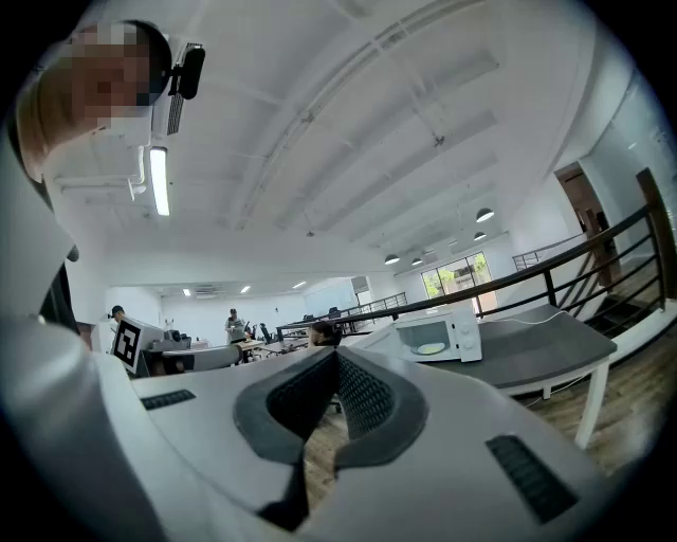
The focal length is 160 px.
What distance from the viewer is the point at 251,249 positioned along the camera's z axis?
3.852 metres

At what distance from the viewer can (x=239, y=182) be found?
8.118 ft

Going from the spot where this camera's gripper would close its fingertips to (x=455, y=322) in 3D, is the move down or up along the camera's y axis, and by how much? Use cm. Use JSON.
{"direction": "down", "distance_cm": 19.9}

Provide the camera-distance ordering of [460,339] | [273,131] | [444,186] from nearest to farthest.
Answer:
[460,339], [273,131], [444,186]

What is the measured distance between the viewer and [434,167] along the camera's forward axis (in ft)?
11.235

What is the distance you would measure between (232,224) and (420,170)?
498.5cm

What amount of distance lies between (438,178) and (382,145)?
2.317 metres

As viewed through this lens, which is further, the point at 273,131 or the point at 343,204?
the point at 343,204

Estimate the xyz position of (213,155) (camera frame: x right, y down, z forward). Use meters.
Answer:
(-1.964, -1.797, 1.807)

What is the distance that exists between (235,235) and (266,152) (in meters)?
2.368

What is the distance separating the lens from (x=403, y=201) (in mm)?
4797

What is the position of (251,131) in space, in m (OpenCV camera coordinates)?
(-1.240, -1.964, 1.695)

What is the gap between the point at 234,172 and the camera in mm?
2238

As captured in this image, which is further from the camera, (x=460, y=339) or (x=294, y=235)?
(x=294, y=235)

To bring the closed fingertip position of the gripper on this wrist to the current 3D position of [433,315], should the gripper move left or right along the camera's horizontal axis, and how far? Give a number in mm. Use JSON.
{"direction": "right", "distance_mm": 506}

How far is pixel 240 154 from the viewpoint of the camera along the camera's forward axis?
1970mm

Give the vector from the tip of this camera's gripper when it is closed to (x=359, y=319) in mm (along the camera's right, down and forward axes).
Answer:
(274, 582, 1867)

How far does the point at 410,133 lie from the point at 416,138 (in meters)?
0.194

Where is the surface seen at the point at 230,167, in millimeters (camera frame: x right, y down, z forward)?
(-1825, -1716, 2132)

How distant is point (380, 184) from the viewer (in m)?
3.870

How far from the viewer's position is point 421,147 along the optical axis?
2.823 m

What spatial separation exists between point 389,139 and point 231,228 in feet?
13.626

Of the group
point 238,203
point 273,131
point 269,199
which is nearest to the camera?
point 273,131

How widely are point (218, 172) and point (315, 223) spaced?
3201 millimetres

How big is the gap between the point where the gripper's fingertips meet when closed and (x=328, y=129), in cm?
314.6

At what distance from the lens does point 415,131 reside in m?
2.406

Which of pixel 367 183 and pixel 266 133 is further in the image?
pixel 367 183
